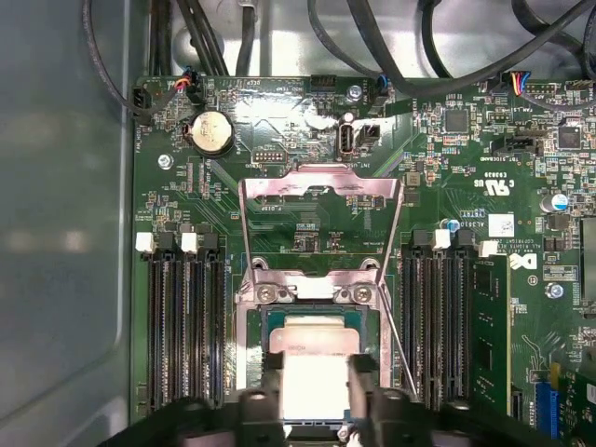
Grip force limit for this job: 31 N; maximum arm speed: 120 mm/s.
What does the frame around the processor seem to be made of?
Shiny metal

What is the depth value of point (127, 111)? Use m. Use a full sentence.
The estimated depth of point (127, 111) from the camera is 0.181 m.

How far does the cpu located at (313, 337) lie from the point of view of this shot? Use m. Use a full sentence.
As far as I can tell, the cpu located at (313, 337) is 0.173 m from the camera.

What distance separates the motherboard socket located at (257, 321) from the camera? Use m. Use a full sentence.
The depth of the motherboard socket located at (257, 321) is 0.182 m.

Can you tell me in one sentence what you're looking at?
I'm looking down at a green computer motherboard in a metal case, with a processor in its socket, memory slots on both sides and black cables along the top.

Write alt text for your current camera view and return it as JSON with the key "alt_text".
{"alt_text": "Overhead view of a green motherboard with a processor socket, its metal frame raised, between two banks of memory slots, and dark gripper parts at the bottom edge."}

Which is closer to the camera if you compare point (108, 83) and point (181, 314)? Use a full sentence.
Point (108, 83) and point (181, 314) differ in depth, and the closer of them is point (108, 83).

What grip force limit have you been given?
31 N

